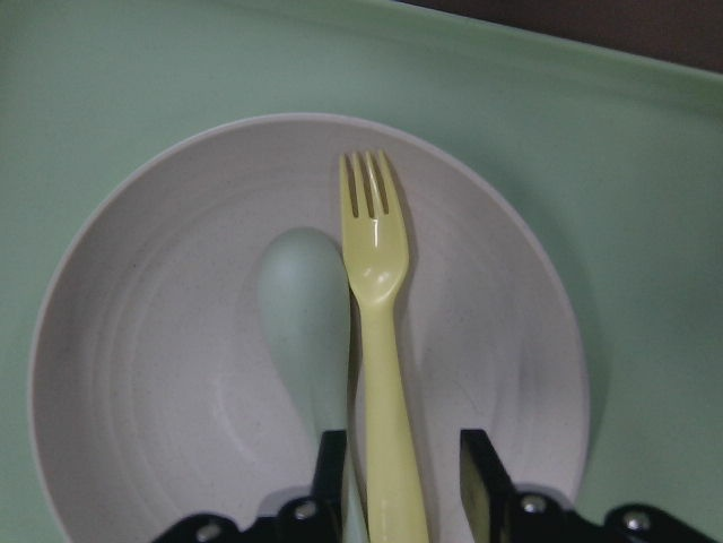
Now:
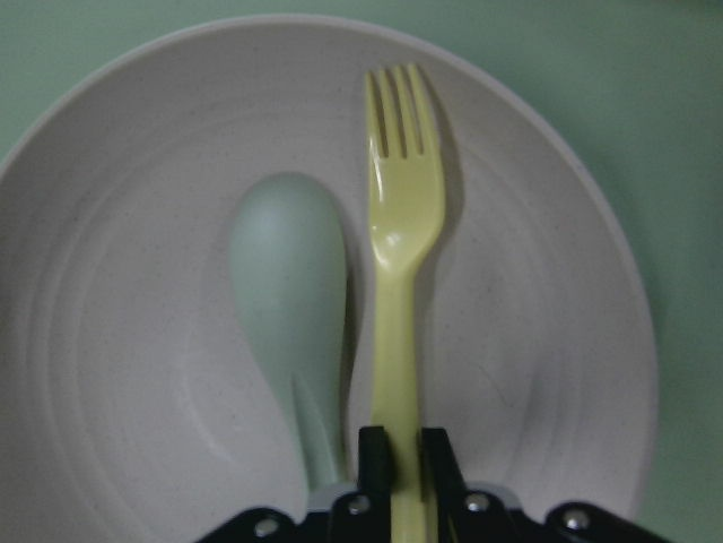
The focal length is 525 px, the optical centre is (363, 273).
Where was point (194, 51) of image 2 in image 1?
[232, 138]
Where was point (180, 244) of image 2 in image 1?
[216, 285]
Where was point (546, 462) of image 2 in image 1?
[510, 457]
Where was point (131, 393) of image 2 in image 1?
[175, 405]
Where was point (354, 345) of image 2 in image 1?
[356, 365]
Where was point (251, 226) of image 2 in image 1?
[274, 271]
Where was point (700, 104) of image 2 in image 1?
[625, 173]
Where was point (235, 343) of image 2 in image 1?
[260, 364]
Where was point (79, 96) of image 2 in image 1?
[144, 173]
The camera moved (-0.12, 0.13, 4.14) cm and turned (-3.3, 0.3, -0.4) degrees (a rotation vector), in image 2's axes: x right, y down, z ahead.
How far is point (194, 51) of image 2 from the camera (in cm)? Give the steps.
In image 1: (232, 138)
Lens distortion: small
Without the rotation = (232, 138) rotated by (3.3, -0.3, 0.4) degrees = (228, 104)
Disparity in y = 104 - 51 = 53 px
Pixels from centre = 104 - 273 = -169 px
Depth = (focal length · move down - pixels from centre · move ahead) / disparity = (525 · 0.13 - (-169) · 4.14) / 53 = (68.25 - (-699.66)) / 53 = 767.91 / 53 = 14.5 cm
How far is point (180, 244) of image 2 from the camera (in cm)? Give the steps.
In image 1: (216, 285)
Lens distortion: small
Without the rotation = (216, 285) rotated by (3.3, -0.3, 0.4) degrees = (213, 254)
Disparity in x = 213 - 180 = 33 px
Pixels from centre = 213 - 363 = -150 px
Depth = (focal length · move right - pixels from centre · move ahead) / disparity = (525 · (-0.12) - (-150) · 4.14) / 33 = (-63 - (-621)) / 33 = 558 / 33 = 16.9 cm
